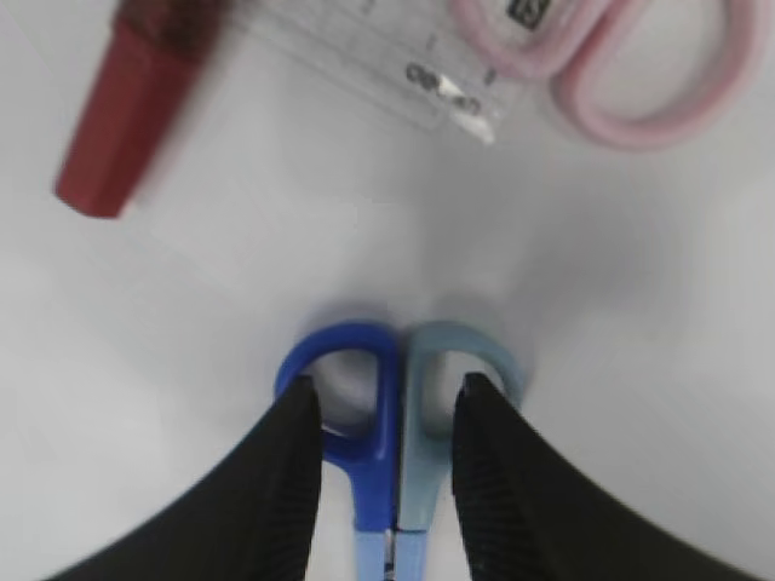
Q1. how much to move the arm left or right and up or down so it lines up with the dark red glue tube at (127, 109)
No need to be exact.
A1. 40 mm to the left; 57 mm up

Q2. You're looking through the wrist camera. How would you move to aim straight at the blue-handled scissors at (390, 413)? No need to be exact.
A2. 1 mm to the right; 7 mm down

Q3. How far back from the lens is the blue-handled scissors at (390, 413)? No need to be exact.
A3. about 126 mm

